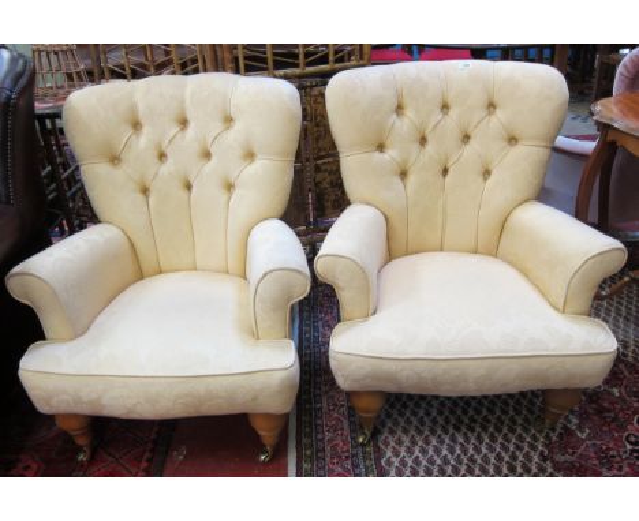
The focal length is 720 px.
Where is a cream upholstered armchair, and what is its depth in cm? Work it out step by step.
Position in the image: (174, 259)
Edges: (86, 453), (212, 74)
Apparent size = √((212 - 86)² + (453 - 74)²) = 399 px
Actual size ≈ 97.8 cm
Distance from the camera = focal length × actual size / apparent size = 720 × 97.8 / 399 = 176.5 cm
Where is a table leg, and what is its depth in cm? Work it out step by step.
Position in the image: (591, 175)
Edges: (578, 218), (606, 127)
Apparent size = √((606 - 578)² + (218 - 127)²) = 95 px
Actual size ≈ 29.5 cm
Distance from the camera = focal length × actual size / apparent size = 720 × 29.5 / 95 = 223.6 cm
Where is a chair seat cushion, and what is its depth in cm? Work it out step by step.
Position in the image: (467, 332)
Edges: (336, 329), (615, 340)
Apparent size = √((615 - 336)² + (340 - 329)²) = 279 px
Actual size ≈ 61.8 cm
Distance from the camera = focal length × actual size / apparent size = 720 × 61.8 / 279 = 159.5 cm
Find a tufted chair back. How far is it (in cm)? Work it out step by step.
Position in the image: (447, 146)
Edges: (340, 160), (556, 132)
Apparent size = √((556 - 340)² + (160 - 132)²) = 218 px
Actual size ≈ 55.9 cm
Distance from the camera = focal length × actual size / apparent size = 720 × 55.9 / 218 = 184.6 cm
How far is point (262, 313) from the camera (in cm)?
159.3
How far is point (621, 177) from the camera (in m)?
2.46
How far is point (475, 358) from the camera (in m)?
1.57
